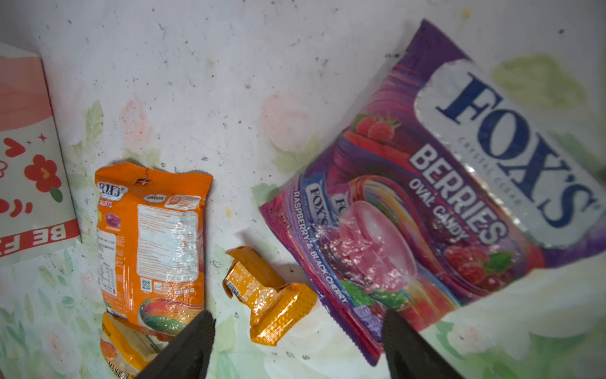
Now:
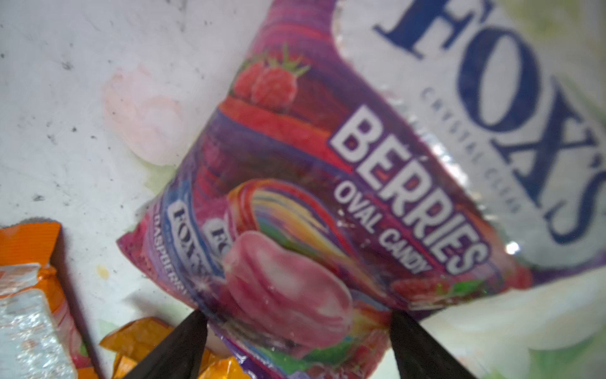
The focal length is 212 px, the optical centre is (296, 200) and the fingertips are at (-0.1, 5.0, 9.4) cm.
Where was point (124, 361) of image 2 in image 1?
[235, 268]
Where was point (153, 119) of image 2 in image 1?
[289, 123]
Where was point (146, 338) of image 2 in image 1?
[251, 258]
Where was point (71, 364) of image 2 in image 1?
[197, 266]
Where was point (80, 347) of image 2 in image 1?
[202, 258]
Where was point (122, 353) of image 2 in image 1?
[238, 260]
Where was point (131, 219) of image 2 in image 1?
[257, 181]
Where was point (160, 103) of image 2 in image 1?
[295, 114]
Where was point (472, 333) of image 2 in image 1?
[485, 310]
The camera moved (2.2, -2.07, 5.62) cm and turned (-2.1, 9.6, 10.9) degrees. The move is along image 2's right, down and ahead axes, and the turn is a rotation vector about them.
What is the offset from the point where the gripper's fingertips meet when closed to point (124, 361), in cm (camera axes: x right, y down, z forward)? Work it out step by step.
Same point in image 1: (235, 268)
Lens distortion: small
With the camera's turn undone = (235, 268) rotated by (2.1, -9.6, -10.9) degrees = (210, 278)
Parallax in x = 210 - 124 = 86 px
Pixels from centre = 210 - 296 = -86 px
Depth = (focal length * move right - pixels from centre * move ahead) / parallax = (212 * 2.2 - (-86) * 5.62) / 86 = (466.4 - (-483.32)) / 86 = 949.72 / 86 = 11.0 cm
Right of the camera ~ -9.0 cm
Down from the camera ~ 7.8 cm
From the fingertips = (right, down, depth) - fingertips = (-9.0, 7.8, 11.0) - (-0.1, 5.0, 9.4) = (-8.9, 2.8, 1.6) cm
If I closed now, would that point be between the fingertips? no
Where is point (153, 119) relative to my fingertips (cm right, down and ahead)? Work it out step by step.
Same point in image 1: (289, 123)
Lens distortion: small
With the camera's turn undone = (289, 123) rotated by (2.1, -9.6, -10.9) degrees = (237, 118)
Parallax in x = 237 - 153 = 84 px
Pixels from centre = 237 - 296 = -59 px
Depth = (focal length * move right - pixels from centre * move ahead) / parallax = (212 * 2.2 - (-59) * 5.62) / 84 = (466.4 - (-331.58)) / 84 = 797.98 / 84 = 9.5 cm
Right of the camera ~ -6.4 cm
Down from the camera ~ -3.4 cm
From the fingertips = (right, down, depth) - fingertips = (-6.4, -3.4, 9.5) - (-0.1, 5.0, 9.4) = (-6.3, -8.4, 0.1) cm
If I closed now, would that point be between the fingertips? no
